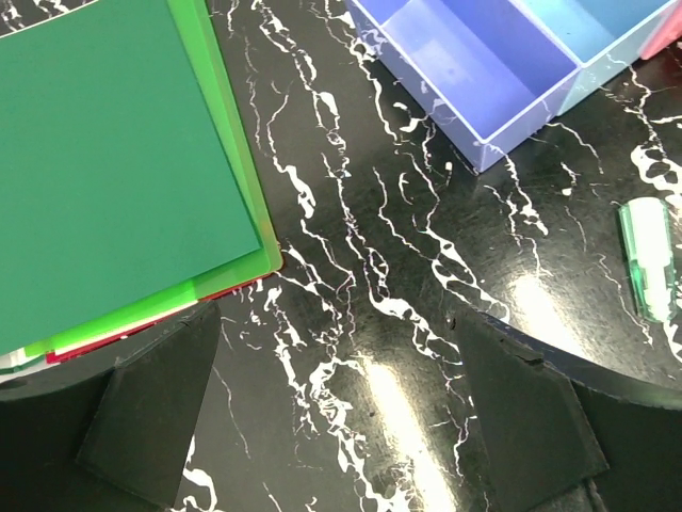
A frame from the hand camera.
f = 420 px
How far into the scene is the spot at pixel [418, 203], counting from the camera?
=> about 0.34 meters
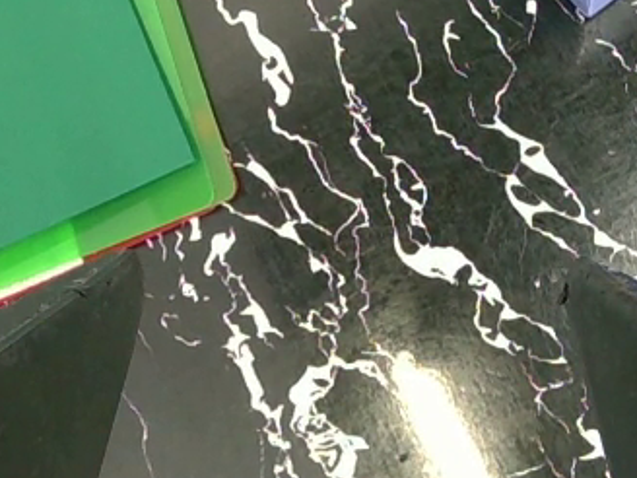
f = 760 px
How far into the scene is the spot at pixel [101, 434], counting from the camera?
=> about 0.14 meters
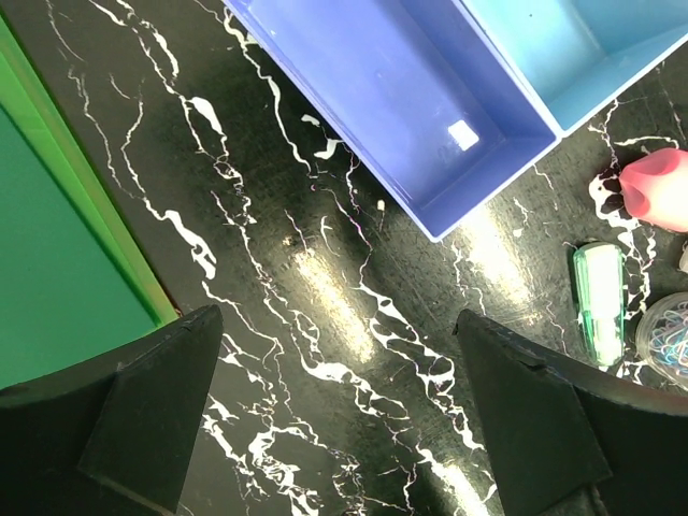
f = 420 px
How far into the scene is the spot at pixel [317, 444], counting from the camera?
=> about 0.31 meters
